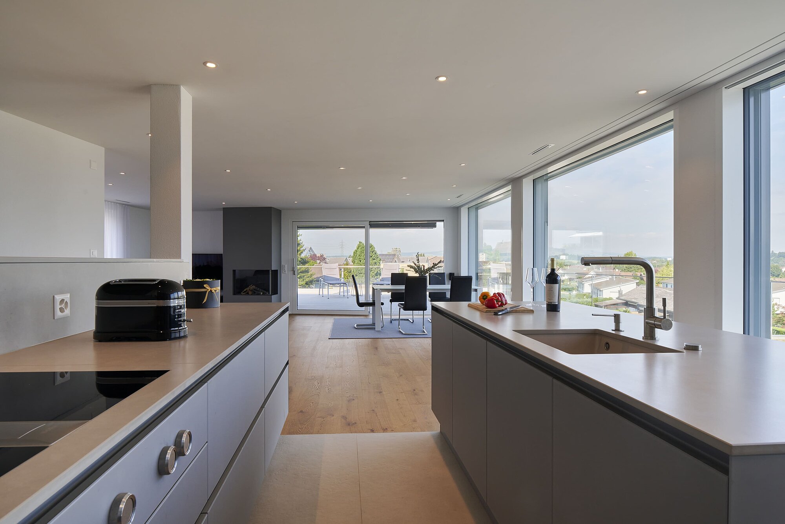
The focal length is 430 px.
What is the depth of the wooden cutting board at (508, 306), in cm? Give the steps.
Edges: (468, 307), (534, 310)
Actual size ≈ 36.7 cm
Apparent size = √((534 - 468)² + (310 - 307)²) = 66 px
Distance from the camera = focal length · actual size / apparent size = 430 · 36.7 / 66 = 239.1 cm
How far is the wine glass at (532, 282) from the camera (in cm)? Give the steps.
Edges: (529, 267), (536, 304)
Actual size ≈ 22.7 cm
Apparent size = √((536 - 529)² + (304 - 267)²) = 38 px
Distance from the camera = focal length · actual size / apparent size = 430 · 22.7 / 38 = 256.9 cm
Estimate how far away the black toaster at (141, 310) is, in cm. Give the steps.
Edges: (94, 320), (191, 320)
Actual size ≈ 33.3 cm
Apparent size = 191 - 94 = 97 px
Distance from the camera = focal length · actual size / apparent size = 430 · 33.3 / 97 = 147.6 cm
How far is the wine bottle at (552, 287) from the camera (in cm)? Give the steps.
Edges: (553, 257), (552, 311)
Actual size ≈ 29.2 cm
Apparent size = √((553 - 552)² + (311 - 257)²) = 54 px
Distance from the camera = focal length · actual size / apparent size = 430 · 29.2 / 54 = 232.5 cm
